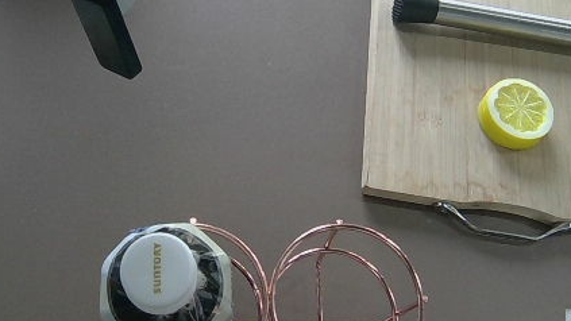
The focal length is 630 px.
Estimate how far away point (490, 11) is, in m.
0.570
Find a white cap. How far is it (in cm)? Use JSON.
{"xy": [157, 267], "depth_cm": 28.2}
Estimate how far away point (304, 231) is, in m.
0.494
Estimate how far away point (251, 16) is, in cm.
58.1
